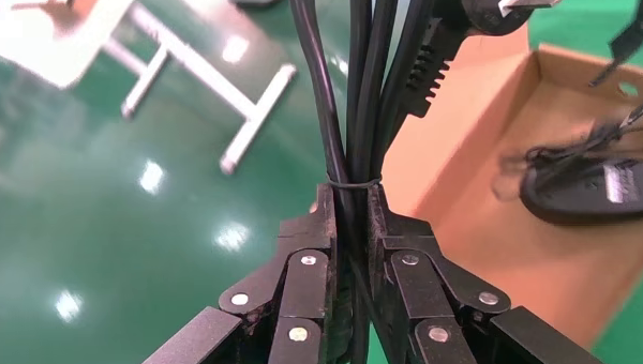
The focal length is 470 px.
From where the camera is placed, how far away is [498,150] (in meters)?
0.486

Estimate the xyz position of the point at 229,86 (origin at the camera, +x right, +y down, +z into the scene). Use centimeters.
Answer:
(-39.7, -41.5, 203.6)

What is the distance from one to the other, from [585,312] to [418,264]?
0.341 meters

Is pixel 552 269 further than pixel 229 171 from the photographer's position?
No

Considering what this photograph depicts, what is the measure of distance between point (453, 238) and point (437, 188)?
55mm

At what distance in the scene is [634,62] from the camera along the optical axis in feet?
1.494

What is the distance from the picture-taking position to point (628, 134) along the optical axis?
0.417 meters

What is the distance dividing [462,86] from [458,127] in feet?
0.278

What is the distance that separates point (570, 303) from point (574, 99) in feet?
0.671

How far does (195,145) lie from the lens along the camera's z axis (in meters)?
1.964

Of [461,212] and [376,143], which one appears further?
[461,212]

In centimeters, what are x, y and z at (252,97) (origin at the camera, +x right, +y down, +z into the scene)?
(-29.1, -35.3, 197.9)

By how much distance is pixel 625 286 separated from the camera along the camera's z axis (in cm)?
37.6

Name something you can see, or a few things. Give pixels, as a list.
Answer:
- power cord (372,52)

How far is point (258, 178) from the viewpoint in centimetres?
170.9

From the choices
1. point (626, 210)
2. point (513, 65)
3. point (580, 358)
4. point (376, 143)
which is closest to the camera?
point (580, 358)

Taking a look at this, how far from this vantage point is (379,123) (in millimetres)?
157

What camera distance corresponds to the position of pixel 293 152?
1.684 metres
